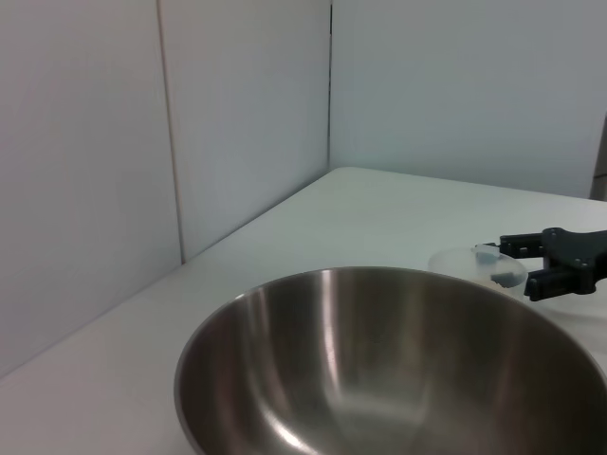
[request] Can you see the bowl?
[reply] Yes.
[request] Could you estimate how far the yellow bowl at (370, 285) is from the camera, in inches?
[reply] I don't see a yellow bowl.
